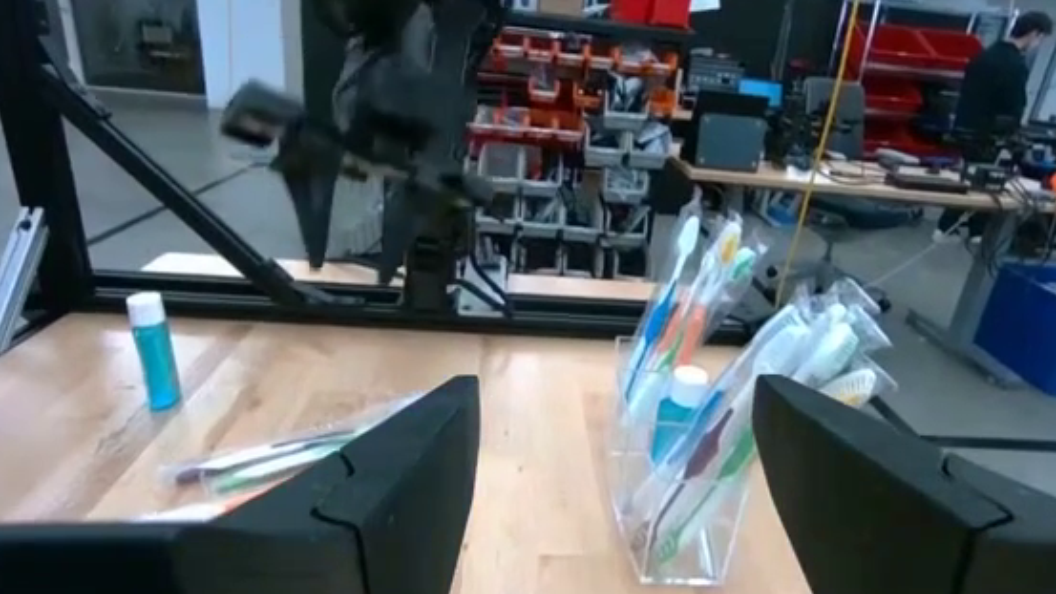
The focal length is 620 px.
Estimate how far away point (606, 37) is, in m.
2.085
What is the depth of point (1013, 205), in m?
2.256
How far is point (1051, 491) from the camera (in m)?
1.879
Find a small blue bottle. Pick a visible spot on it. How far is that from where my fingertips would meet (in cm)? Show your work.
Where the fingertips would meet: pixel (616, 398), depth ~ 10.9 cm
Small blue bottle: pixel (147, 318), depth ~ 46.2 cm
Ahead = object depth - fingertip depth = 46.2 - 10.9 = 35.3 cm
Right of the fingertips ~ -31.9 cm
Down from the fingertips ~ 0.0 cm
Straight-line distance = sqrt(ahead**2 + right**2 + down**2) = sqrt(35.3**2 + (-31.9)**2 + 0.0**2) = 47.6 cm
